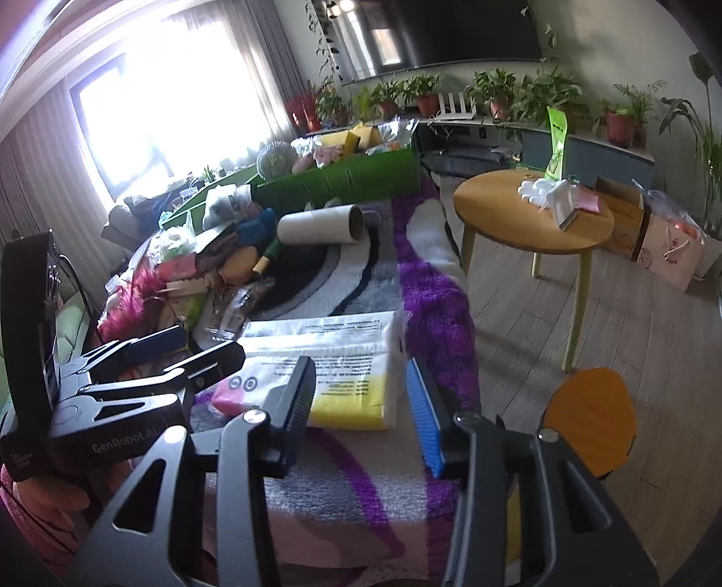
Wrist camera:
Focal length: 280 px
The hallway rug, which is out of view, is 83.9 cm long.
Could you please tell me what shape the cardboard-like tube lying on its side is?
It is a hollow cylinder.

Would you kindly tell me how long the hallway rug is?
The hallway rug is 83.9 cm long.

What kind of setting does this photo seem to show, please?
A living room in a home

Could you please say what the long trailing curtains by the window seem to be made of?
Fabric

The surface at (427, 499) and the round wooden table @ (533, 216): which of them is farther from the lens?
The round wooden table @ (533, 216) is further away.

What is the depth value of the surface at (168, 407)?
The depth is 81 mm.

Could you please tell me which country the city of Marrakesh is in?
Marrakesh is in Morocco.

